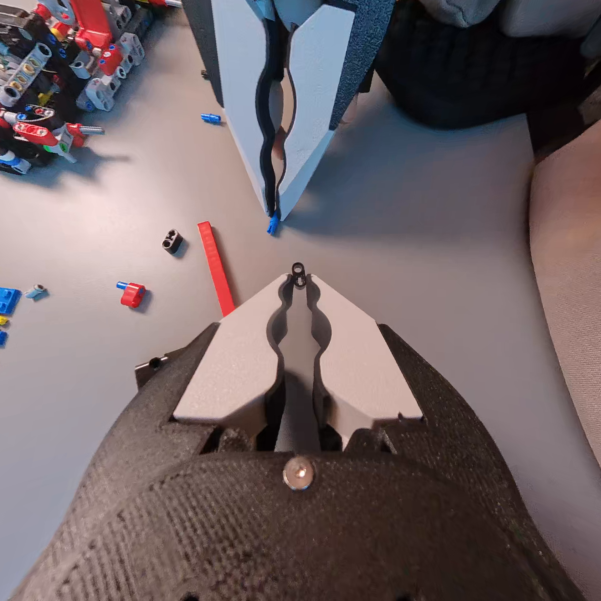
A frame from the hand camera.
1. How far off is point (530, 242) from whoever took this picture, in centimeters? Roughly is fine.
17 centimeters
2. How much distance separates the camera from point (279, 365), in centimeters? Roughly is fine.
8 centimeters
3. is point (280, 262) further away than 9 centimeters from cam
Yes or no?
yes
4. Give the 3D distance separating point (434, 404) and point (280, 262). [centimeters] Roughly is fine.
13 centimeters
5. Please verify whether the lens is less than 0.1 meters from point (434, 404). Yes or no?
yes
